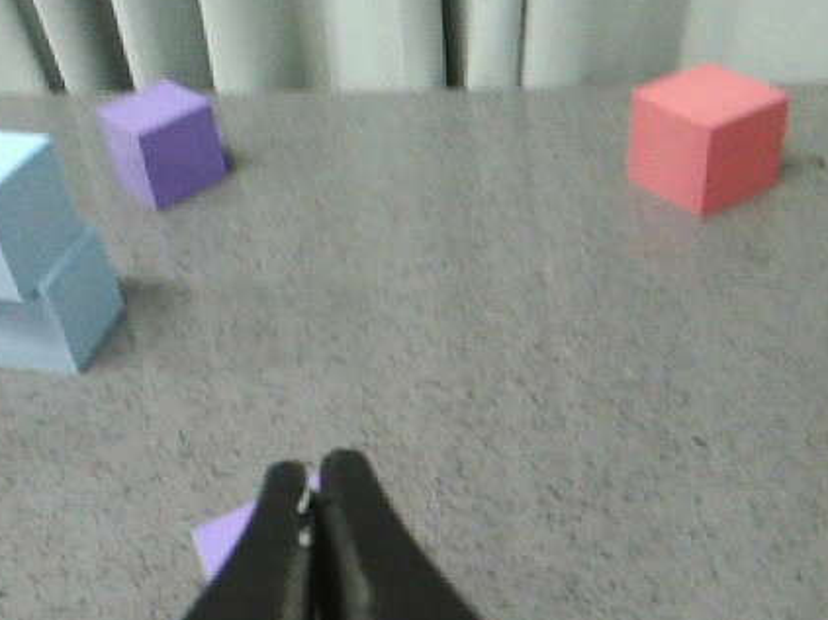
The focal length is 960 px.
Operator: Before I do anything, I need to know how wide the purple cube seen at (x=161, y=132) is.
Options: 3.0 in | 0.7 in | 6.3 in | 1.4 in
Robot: 3.0 in
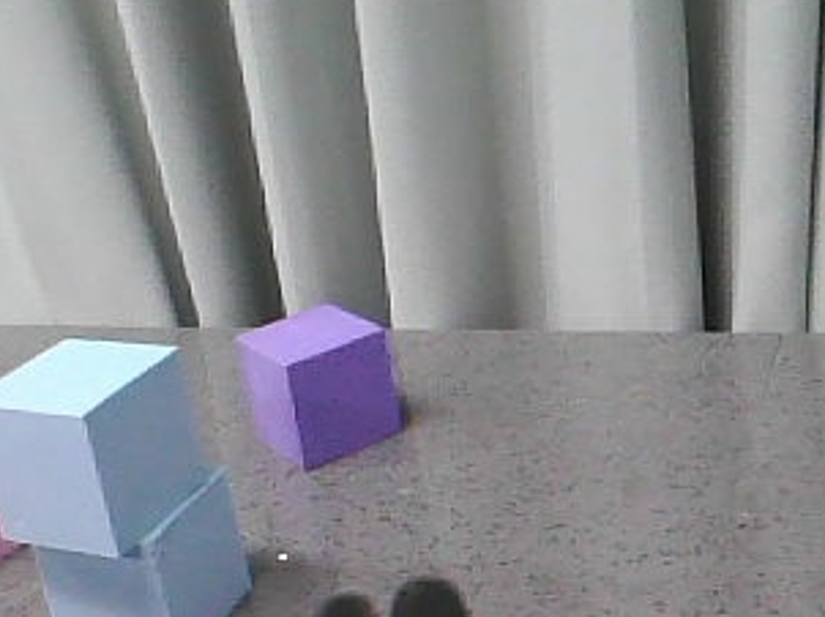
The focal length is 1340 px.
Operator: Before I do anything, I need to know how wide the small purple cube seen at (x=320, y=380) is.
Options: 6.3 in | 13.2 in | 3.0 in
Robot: 3.0 in
